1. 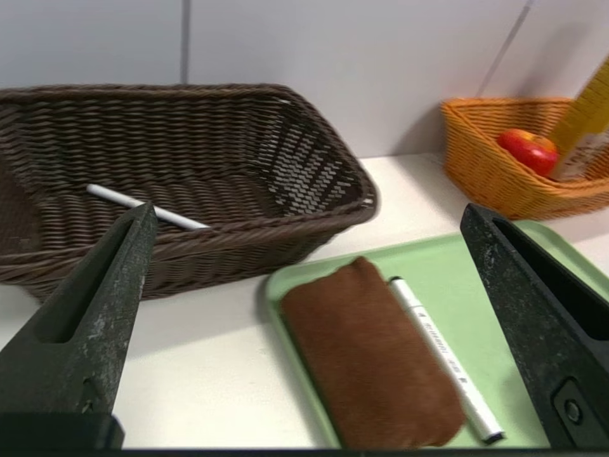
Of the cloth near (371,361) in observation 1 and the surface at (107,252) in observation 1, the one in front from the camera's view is the surface at (107,252) in observation 1.
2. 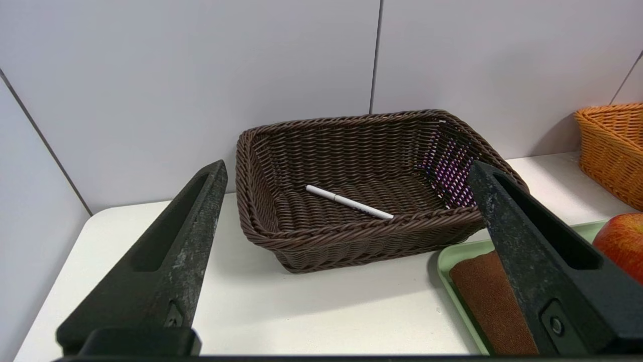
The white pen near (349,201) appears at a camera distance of 44 cm.
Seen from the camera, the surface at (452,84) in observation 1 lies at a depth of 55 cm.
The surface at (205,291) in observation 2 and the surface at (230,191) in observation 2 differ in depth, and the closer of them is the surface at (205,291) in observation 2.
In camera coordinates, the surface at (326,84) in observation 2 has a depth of 41 cm.
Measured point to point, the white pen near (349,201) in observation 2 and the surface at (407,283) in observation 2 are 13 cm apart.
